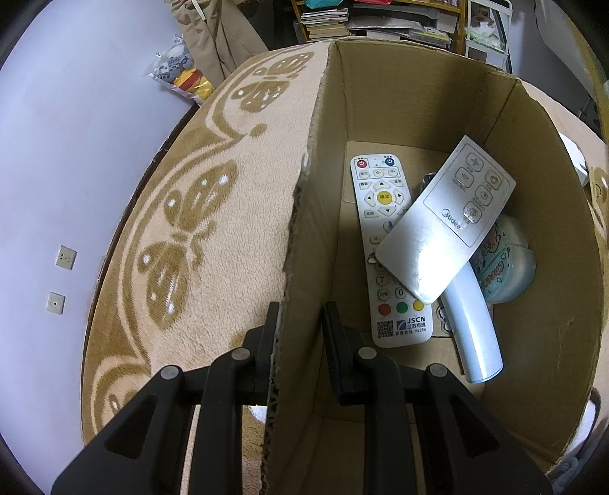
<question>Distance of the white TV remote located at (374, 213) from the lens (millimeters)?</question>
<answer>159 millimeters</answer>
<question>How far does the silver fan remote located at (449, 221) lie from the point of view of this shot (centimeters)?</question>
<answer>11.7 centimeters</answer>
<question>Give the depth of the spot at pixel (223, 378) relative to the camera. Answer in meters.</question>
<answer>0.063 meters</answer>
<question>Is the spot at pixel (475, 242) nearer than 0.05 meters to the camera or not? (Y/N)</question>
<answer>N</answer>
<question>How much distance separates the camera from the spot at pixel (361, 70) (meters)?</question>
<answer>0.126 meters</answer>
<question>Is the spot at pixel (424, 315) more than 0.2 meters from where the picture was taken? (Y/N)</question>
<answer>N</answer>
